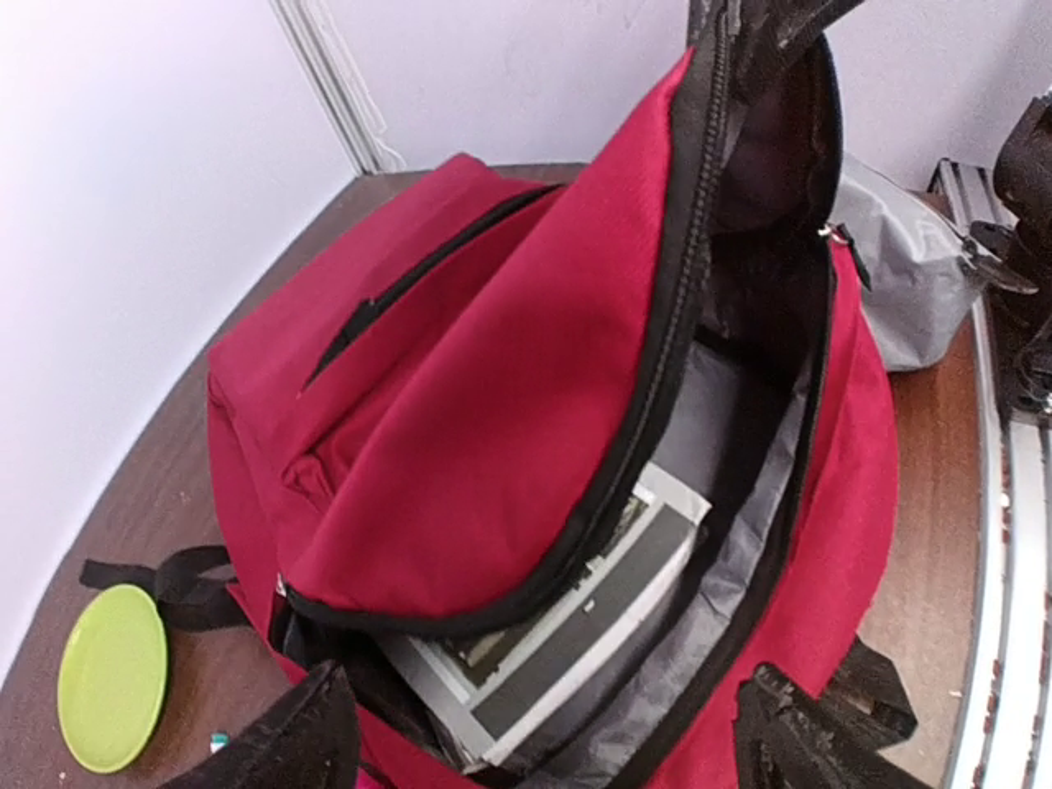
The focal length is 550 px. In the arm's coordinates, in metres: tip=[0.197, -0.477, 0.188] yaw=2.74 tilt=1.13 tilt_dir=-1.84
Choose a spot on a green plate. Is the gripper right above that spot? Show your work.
Green plate: at (115, 661)
Going straight down, the gripper lands at: (634, 749)
Gap right in the image ≈ -0.391 m
Gap up in the image ≈ 0.028 m
Image right, in the arm's axes = (cos(yaw), sin(yaw)) = (cos(2.74), sin(2.74)) = (-0.920, 0.391)
Image up, in the arm's axes = (-sin(yaw), cos(yaw)) = (-0.391, -0.920)
Move = gap right × image right + gap up × image up = -0.391 × (-0.920, 0.391) + 0.028 × (-0.391, -0.920) = (0.349, -0.179) m
Target = tip + move = (0.197, -0.477) + (0.349, -0.179) = (0.546, -0.656) m
Length of the move = √(0.349² + (-0.179)²) = 0.392 m
Lined up (within 0.02 m)? 0.392 ≥ 0.02, so no
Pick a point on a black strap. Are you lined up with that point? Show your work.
Black strap: at (194, 604)
Going straight down, the gripper lands at: (634, 749)
Gap right in the image ≈ -0.262 m
Gap up in the image ≈ 0.069 m
Image right, in the arm's axes = (cos(yaw), sin(yaw)) = (cos(2.74), sin(2.74)) = (-0.920, 0.391)
Image up, in the arm's axes = (-sin(yaw), cos(yaw)) = (-0.391, -0.920)
Move = gap right × image right + gap up × image up = -0.262 × (-0.920, 0.391) + 0.069 × (-0.391, -0.920) = (0.214, -0.166) m
Target = tip + move = (0.197, -0.477) + (0.214, -0.166) = (0.411, -0.643) m
Length of the move = √(0.214² + (-0.166)²) = 0.271 m
Lined up (within 0.02 m)? 0.271 ≥ 0.02, so no
